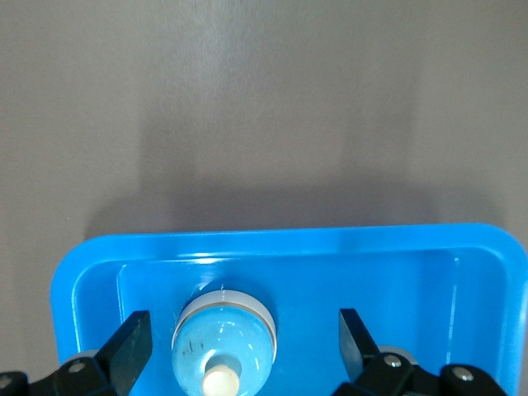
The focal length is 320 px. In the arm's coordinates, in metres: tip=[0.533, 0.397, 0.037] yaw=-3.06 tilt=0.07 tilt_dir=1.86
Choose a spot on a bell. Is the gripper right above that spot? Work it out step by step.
Bell: at (222, 341)
Where the gripper would land: (247, 283)
Gap right in the picture ≈ -0.012 m
Gap up in the picture ≈ -0.017 m
Picture right, in the arm's axes = (cos(yaw), sin(yaw)) = (cos(-3.06), sin(-3.06)) = (-0.997, -0.082)
Picture up, in the arm's axes = (-sin(yaw), cos(yaw)) = (0.082, -0.997)
Move = gap right × picture right + gap up × picture up = -0.012 × (-0.997, -0.082) + (-0.017) × (0.082, -0.997) = (0.011, 0.018) m
Target = tip + move = (0.533, 0.397) + (0.011, 0.018) = (0.544, 0.415) m
Distance to move = √(0.011² + 0.018²) = 0.021 m
Lined up (within 0.02 m)? 0.021 ≥ 0.02, so no
